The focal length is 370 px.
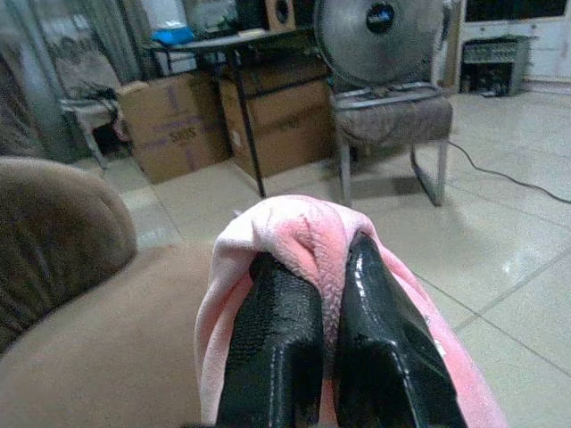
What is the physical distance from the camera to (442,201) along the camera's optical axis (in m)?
1.437

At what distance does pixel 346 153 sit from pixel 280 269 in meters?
1.326

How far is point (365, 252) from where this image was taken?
7.2 cm

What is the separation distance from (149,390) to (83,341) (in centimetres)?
18.5

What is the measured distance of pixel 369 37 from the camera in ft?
4.165

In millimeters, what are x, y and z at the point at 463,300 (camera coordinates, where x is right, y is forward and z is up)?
(495, 1019, -236)

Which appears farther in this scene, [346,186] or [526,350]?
[346,186]

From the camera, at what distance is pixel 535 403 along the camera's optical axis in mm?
772

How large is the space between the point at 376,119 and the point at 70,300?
1.049 m

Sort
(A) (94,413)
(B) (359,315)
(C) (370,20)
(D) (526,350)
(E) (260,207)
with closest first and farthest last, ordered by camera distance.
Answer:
(B) (359,315)
(E) (260,207)
(A) (94,413)
(D) (526,350)
(C) (370,20)

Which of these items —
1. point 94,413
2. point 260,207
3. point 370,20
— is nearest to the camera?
point 260,207

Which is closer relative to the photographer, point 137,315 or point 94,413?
point 94,413

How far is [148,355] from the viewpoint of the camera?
0.516m

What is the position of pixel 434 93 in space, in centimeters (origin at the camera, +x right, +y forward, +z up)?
(53.2, 130.4, 43.9)

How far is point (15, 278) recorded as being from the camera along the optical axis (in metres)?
0.637

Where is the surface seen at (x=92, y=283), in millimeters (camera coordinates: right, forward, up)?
(-390, 735, -136)

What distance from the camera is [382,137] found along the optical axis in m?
1.288

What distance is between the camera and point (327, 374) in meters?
0.068

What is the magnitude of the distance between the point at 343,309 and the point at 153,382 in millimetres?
492

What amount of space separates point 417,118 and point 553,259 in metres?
0.608

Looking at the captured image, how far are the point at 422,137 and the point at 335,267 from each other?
1.335 meters

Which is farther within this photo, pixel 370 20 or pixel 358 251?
pixel 370 20

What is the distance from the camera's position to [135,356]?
0.522 m
